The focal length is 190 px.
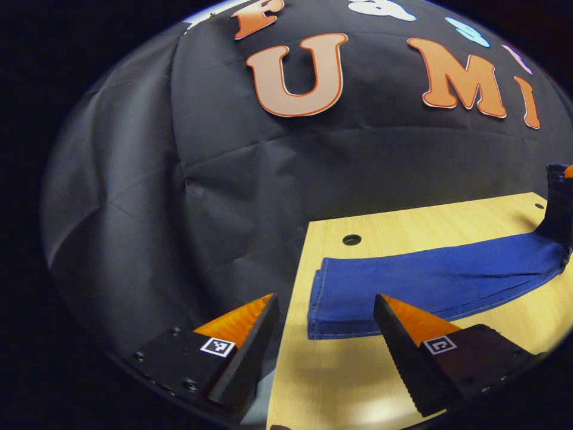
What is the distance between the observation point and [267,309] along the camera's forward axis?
116 millimetres

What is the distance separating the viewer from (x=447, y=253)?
302 mm

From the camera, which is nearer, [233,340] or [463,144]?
[233,340]

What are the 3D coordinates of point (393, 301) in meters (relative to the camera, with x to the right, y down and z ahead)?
(0.073, 0.072, 0.108)

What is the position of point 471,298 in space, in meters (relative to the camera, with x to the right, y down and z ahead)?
(0.322, 0.176, 0.188)

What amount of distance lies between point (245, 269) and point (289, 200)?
0.32 m

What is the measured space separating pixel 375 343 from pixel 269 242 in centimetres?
47.5

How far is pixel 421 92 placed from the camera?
0.29 meters

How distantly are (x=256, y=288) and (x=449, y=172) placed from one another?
0.77m

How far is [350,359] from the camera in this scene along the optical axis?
19.3cm

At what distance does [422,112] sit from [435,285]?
473 millimetres

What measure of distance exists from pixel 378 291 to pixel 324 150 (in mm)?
401

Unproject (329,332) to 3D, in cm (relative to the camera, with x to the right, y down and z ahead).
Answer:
(6.0, 21.9, 25.3)

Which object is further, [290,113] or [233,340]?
[290,113]

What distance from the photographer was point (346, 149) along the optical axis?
45.1 centimetres

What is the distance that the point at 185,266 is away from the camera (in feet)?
1.69

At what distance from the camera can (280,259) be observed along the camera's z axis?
64.2cm

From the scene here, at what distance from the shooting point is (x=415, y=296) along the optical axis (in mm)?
257

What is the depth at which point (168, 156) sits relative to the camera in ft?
1.48

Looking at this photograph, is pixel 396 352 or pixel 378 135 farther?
pixel 378 135

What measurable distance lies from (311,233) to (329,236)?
0.06 meters
